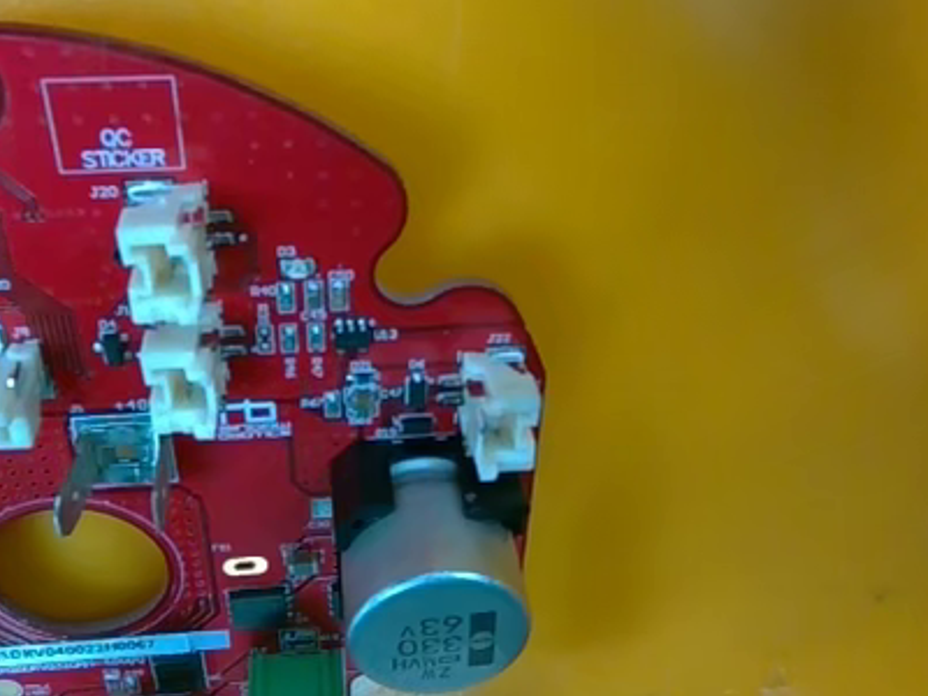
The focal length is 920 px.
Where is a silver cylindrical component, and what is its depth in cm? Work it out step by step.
Pixel: (425, 595)
Edges: (414, 461), (447, 690)
Span in the image = sqrt((447 - 414)^2 + (690 - 461)^2) = 231 px
Physical span ≈ 2.0 cm
Distance = focal length * physical span / span in the image = 920 * 2.0 / 231 = 8.0 cm
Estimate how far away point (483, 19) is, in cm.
8.1
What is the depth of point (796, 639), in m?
0.115
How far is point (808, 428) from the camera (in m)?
0.102
